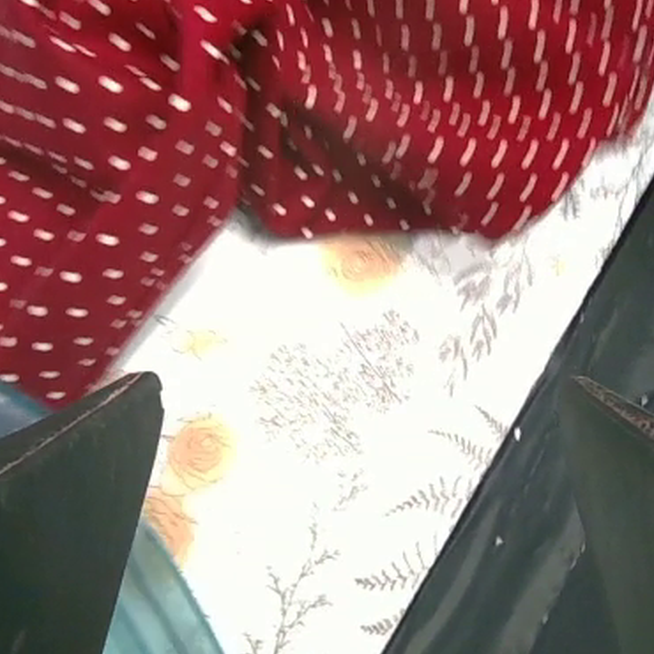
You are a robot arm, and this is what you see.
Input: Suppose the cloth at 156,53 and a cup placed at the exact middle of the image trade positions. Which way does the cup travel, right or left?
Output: Left
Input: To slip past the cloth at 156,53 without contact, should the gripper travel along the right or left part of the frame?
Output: Right
